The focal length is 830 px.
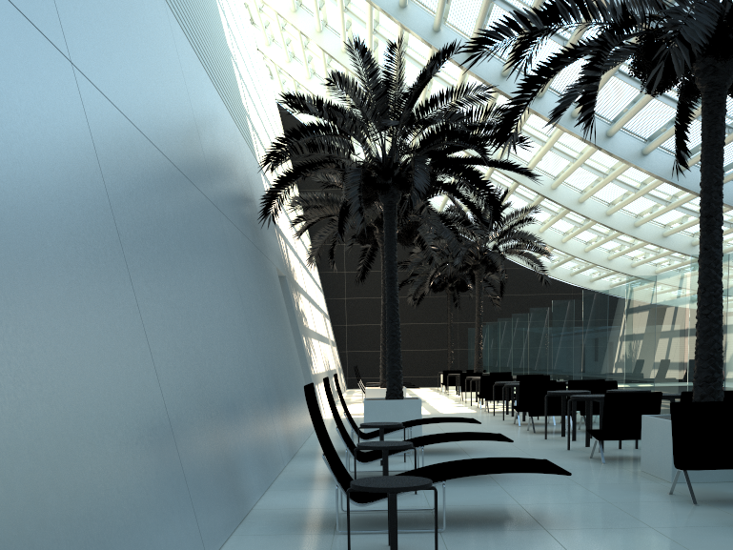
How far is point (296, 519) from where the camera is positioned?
6.81m

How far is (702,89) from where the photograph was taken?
9408 millimetres

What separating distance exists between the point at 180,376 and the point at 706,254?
593 cm

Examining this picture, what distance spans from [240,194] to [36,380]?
10414 mm

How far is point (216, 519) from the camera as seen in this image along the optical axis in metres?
5.87

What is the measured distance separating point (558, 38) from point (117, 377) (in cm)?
1563

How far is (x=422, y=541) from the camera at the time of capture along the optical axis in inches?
229

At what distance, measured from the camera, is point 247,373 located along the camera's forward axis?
9.30 meters

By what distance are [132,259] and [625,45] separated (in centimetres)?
648

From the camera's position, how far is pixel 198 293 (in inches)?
304

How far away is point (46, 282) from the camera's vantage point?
393cm

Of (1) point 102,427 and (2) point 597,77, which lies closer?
(1) point 102,427

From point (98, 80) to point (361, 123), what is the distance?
953cm

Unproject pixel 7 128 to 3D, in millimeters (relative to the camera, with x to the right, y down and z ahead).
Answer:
(-1652, -654, 4067)

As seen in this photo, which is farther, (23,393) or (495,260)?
(495,260)

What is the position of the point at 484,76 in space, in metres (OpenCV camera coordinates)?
(2.80, -4.56, 21.26)

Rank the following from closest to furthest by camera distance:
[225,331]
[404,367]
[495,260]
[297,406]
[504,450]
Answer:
[225,331], [504,450], [297,406], [495,260], [404,367]

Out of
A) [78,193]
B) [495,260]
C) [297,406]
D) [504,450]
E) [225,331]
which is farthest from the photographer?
[495,260]

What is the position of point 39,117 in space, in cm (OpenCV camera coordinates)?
(-170, -79, 460)

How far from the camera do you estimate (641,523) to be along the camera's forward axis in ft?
20.8

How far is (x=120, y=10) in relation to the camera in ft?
25.6

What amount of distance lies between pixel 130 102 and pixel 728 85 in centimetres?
612

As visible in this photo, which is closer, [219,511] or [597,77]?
[219,511]
